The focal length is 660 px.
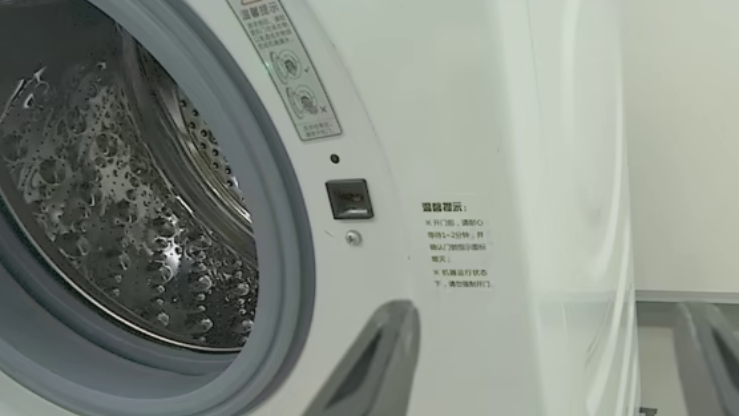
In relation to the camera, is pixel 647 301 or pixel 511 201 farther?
pixel 647 301

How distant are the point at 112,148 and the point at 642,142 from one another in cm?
64.7

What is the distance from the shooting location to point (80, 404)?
49.9 cm

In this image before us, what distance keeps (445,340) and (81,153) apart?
57.7cm

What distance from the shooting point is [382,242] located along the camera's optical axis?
13.76 inches

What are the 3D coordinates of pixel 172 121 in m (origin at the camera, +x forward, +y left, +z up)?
(0.879, 0.233, 0.100)

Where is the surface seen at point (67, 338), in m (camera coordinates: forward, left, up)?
(0.549, 0.230, -0.103)

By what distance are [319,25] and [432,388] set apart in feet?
0.620

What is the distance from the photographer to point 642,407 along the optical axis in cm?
80.2

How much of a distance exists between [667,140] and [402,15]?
0.668 m

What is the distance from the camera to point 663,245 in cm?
88.4

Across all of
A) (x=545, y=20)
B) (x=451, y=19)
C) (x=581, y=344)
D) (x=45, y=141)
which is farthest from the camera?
(x=45, y=141)

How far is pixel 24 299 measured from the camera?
55.9cm

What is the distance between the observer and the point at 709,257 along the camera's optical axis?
33.86 inches

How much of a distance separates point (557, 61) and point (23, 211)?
46.1 cm

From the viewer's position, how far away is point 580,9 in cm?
42.8

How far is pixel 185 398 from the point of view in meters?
0.457

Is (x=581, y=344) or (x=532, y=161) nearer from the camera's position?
(x=532, y=161)

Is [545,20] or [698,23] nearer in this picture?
[545,20]

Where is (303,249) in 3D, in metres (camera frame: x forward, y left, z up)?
(0.374, 0.036, -0.023)

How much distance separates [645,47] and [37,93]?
0.675 m

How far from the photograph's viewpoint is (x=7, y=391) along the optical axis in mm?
534

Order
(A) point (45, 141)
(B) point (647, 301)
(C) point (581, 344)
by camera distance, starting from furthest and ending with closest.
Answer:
1. (B) point (647, 301)
2. (A) point (45, 141)
3. (C) point (581, 344)
